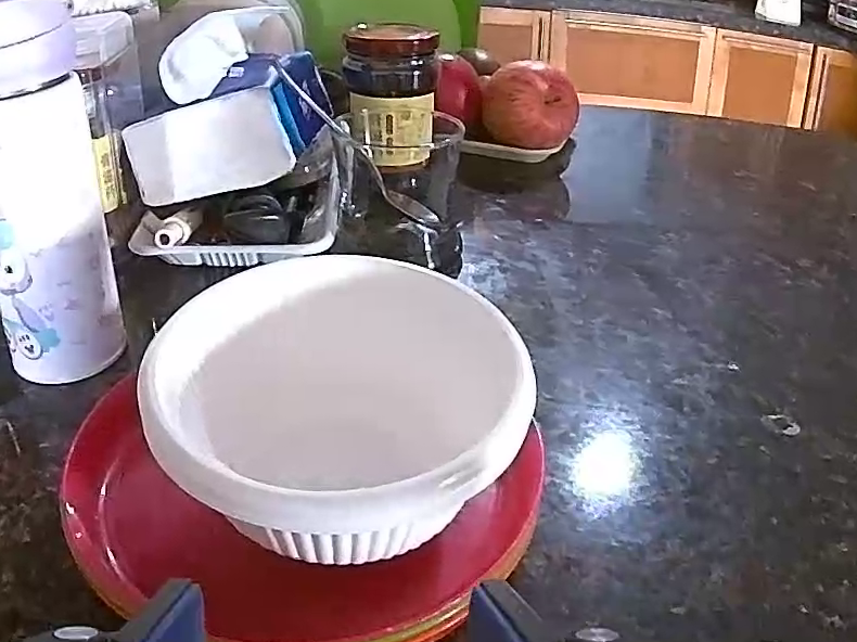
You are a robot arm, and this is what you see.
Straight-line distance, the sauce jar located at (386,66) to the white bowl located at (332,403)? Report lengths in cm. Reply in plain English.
Taking depth into account, the sauce jar located at (386,66) and the white bowl located at (332,403) are 30.5 cm apart.
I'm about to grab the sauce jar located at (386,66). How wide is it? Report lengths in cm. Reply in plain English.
A grasp on the sauce jar located at (386,66) requires a jaw opening of about 5.6 cm.
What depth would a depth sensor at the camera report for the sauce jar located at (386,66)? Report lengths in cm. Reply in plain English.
The depth of the sauce jar located at (386,66) is 50.3 cm.
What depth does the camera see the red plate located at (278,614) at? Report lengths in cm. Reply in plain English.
From the viewpoint of this photo, the red plate located at (278,614) is 27.9 cm away.
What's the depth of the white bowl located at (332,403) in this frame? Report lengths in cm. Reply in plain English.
From where the picture was taken, the white bowl located at (332,403) is about 29.9 cm away.
